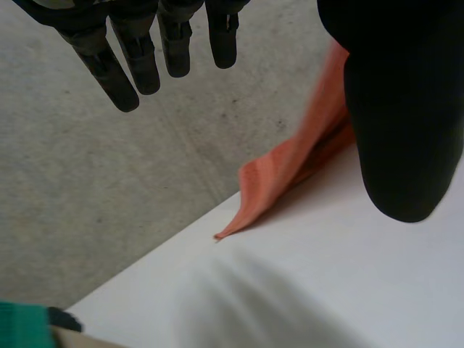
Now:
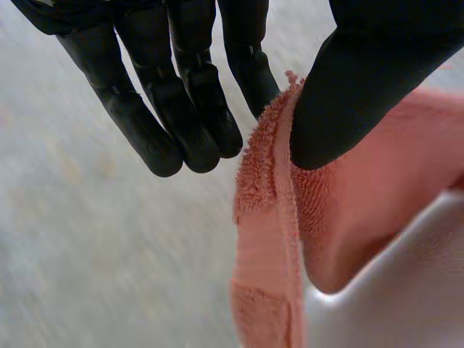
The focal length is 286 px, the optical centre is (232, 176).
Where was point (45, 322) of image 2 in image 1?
out of view
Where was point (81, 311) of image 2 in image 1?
out of view
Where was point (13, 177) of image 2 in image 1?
out of view
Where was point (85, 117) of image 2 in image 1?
out of view
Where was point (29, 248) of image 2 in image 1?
out of view
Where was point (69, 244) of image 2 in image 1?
out of view
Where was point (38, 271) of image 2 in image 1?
out of view
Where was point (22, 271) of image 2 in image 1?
out of view
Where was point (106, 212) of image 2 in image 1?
out of view
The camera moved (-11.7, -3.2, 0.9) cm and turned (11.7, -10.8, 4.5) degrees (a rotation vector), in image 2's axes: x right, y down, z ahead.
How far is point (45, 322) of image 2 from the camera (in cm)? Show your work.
In image 1: out of view, so can't triangulate
Estimated depth ≈ 44.8 cm
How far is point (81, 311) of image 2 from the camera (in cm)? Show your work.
In image 1: out of view, so can't triangulate
Estimated depth ≈ 46.1 cm
